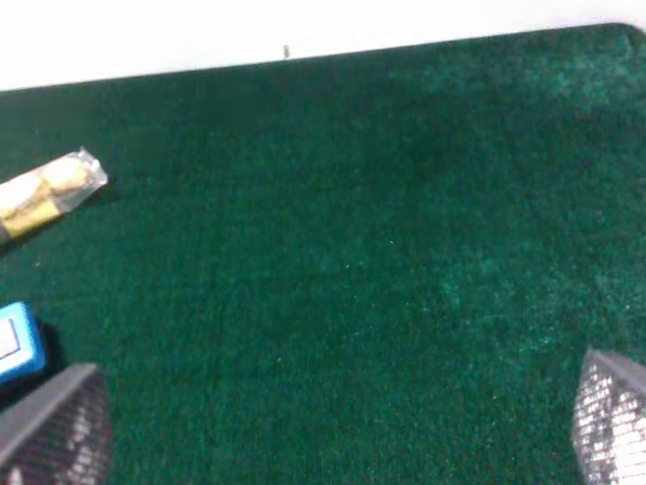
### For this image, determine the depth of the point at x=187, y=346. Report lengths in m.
Roughly 0.443 m from the viewpoint.

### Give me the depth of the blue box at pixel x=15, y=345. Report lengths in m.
Depth: 0.425 m.

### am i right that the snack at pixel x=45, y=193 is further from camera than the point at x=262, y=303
Yes

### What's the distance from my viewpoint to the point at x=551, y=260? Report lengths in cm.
46.7 cm, roughly.

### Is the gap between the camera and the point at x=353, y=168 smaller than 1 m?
Yes

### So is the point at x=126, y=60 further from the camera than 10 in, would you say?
Yes

